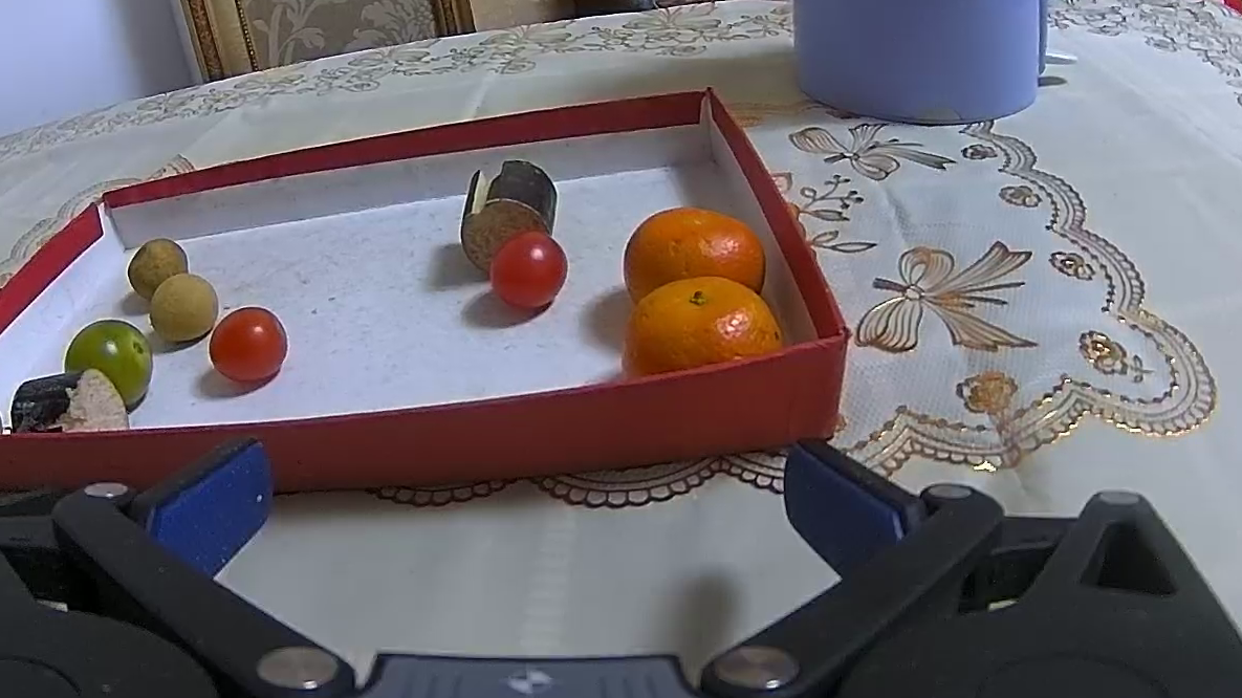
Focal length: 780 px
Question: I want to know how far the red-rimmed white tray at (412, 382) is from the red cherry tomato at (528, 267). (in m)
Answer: 0.054

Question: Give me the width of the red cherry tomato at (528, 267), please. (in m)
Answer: 0.024

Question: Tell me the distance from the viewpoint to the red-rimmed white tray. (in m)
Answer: 0.248

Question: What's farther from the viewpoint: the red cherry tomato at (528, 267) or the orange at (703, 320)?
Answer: red cherry tomato

